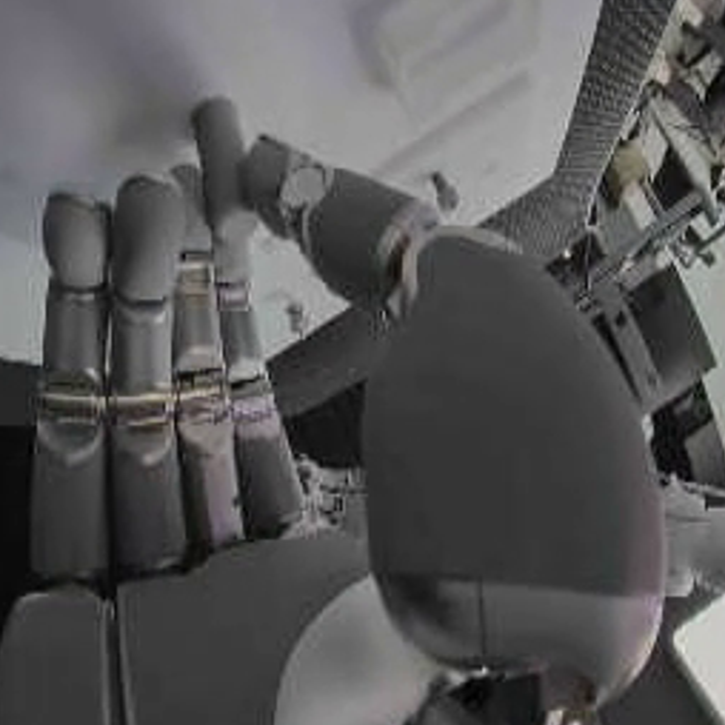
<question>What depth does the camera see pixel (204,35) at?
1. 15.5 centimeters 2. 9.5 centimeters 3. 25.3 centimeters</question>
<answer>2</answer>
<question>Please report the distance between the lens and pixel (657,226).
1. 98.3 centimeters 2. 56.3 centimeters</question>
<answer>1</answer>
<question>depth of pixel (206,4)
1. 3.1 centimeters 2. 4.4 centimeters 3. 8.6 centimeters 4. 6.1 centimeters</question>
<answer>3</answer>
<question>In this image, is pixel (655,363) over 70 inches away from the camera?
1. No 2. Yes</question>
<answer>1</answer>
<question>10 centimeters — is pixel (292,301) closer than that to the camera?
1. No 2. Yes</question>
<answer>1</answer>
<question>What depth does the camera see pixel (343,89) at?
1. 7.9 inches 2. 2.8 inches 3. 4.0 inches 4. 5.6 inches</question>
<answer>4</answer>
